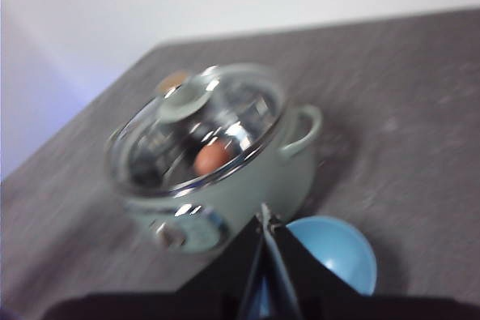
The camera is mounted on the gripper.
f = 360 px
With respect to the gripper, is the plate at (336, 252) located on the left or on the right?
My answer: right.
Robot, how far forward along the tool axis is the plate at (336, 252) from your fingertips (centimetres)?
Close to 20.6 centimetres.
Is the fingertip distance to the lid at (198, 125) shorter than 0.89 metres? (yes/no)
yes
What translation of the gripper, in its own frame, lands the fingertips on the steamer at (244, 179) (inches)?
The hand-frame displacement from the fingertips to the steamer at (244, 179) is 0.8 inches to the left, 3.4 inches down and 8.6 inches forward.
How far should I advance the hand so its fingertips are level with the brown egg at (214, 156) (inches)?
Estimated 12.8 inches.
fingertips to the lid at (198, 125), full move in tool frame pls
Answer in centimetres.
Using the gripper's own axes, the move from the fingertips to the lid at (198, 125) is 9.6 centimetres to the left, 8.3 centimetres down and 39.5 centimetres forward.
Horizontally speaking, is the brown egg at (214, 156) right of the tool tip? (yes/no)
no
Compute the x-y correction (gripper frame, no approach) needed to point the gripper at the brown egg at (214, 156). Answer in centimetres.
You'd move 6.5 centimetres to the left and 10.4 centimetres down.
